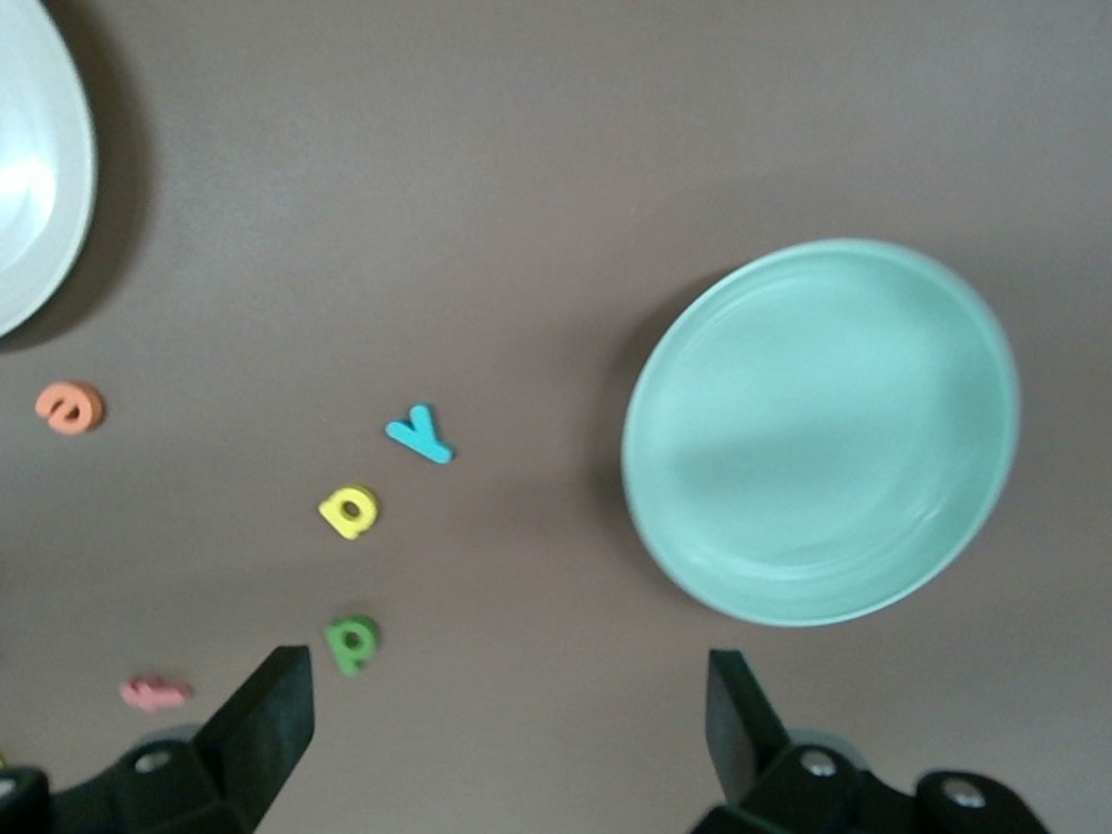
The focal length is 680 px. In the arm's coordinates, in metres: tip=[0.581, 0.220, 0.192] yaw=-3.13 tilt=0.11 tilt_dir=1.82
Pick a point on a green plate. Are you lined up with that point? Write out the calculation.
Green plate: pixel (820, 431)
Where the gripper would land: (526, 452)
Error right in the picture ≈ 0.155 m
Error up in the picture ≈ 0.009 m
Picture right, in the arm's axes = (cos(yaw), sin(yaw)) = (cos(-3.13), sin(-3.13)) = (-1.000, -0.012)
Picture up, in the arm's axes = (-sin(yaw), cos(yaw)) = (0.012, -1.000)
Move = error right × picture right + error up × picture up = 0.155 × (-1.000, -0.012) + 0.009 × (0.012, -1.000) = (-0.155, -0.011) m
Target = tip + move = (0.581, 0.220) + (-0.155, -0.011) = (0.426, 0.209) m
Distance to move = √((-0.155)² + (-0.011)²) = 0.155 m
Lined up (within 0.02 m)? 0.155 ≥ 0.02, so no
